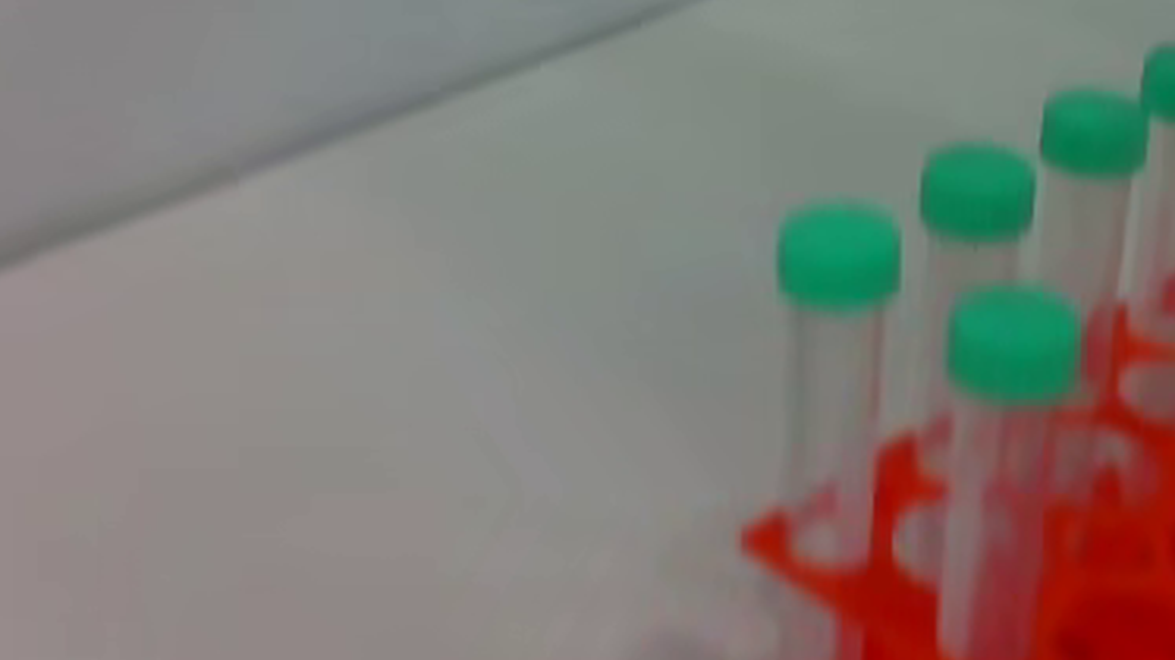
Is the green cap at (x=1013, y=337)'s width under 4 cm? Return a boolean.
True
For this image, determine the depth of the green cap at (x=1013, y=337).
29.7 cm
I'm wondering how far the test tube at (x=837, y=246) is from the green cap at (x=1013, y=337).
3.7 cm
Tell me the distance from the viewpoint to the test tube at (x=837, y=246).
32.0 cm
